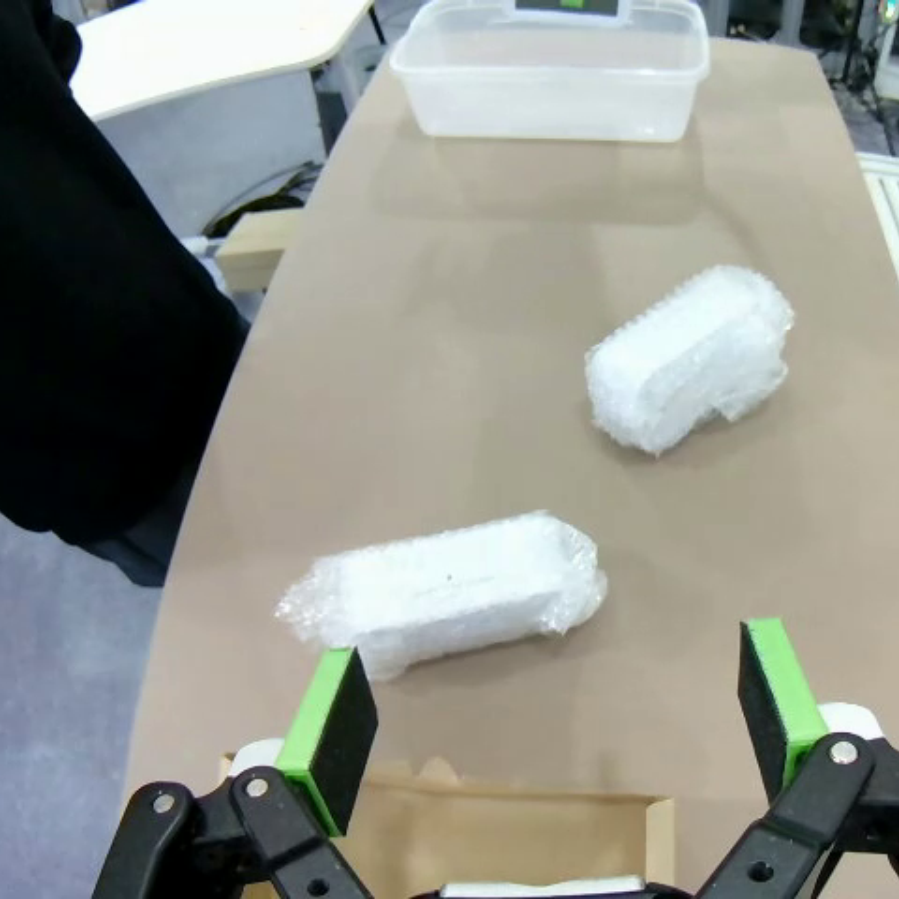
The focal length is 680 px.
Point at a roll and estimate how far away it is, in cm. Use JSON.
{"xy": [446, 592], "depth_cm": 37.2}
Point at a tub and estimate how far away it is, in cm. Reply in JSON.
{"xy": [549, 72], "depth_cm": 58.4}
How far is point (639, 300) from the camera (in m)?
0.569
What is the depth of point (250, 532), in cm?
48.0
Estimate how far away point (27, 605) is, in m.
1.451
